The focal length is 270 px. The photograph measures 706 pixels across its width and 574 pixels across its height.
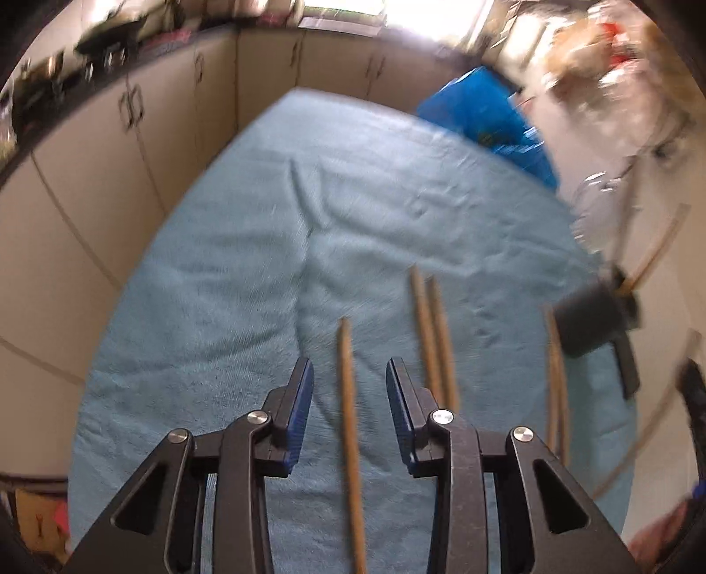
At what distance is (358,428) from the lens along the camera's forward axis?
0.548 feet

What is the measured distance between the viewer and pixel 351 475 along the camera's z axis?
15.0 centimetres

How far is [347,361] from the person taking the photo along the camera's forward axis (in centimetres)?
18.8

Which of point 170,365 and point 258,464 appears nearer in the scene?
point 258,464

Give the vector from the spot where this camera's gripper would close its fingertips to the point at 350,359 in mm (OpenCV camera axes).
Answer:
(0, 10, 58)

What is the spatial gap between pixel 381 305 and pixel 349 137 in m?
0.254

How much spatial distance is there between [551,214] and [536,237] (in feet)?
0.416

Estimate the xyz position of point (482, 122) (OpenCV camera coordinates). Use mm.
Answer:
(369, -487, 582)

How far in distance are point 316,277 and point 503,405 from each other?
195mm

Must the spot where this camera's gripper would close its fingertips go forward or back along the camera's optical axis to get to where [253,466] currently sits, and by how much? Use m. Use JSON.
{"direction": "back", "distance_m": 0.071}

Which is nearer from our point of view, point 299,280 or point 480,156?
point 299,280

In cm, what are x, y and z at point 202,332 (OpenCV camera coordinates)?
(-10.6, 2.6, 17.2)

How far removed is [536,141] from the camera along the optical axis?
1.502 feet

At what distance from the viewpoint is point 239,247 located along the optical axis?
21.1 cm

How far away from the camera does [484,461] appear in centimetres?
6.3

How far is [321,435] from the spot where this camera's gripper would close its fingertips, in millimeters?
66

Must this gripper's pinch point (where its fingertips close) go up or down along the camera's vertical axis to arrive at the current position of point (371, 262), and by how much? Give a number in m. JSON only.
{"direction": "up", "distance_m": 0.064}

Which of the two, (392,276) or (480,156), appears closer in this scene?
(392,276)

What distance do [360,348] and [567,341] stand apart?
24.1 centimetres

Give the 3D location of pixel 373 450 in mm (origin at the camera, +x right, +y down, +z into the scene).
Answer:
(15, 104, 162)

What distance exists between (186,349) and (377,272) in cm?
16.4

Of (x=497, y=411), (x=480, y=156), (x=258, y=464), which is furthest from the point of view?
(x=480, y=156)

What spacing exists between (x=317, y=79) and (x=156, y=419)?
1473mm

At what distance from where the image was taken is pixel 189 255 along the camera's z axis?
19.7 centimetres

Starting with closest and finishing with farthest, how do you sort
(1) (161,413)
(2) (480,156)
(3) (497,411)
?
(1) (161,413), (3) (497,411), (2) (480,156)

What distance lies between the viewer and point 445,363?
0.664ft

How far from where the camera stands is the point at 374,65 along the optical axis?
0.938 meters
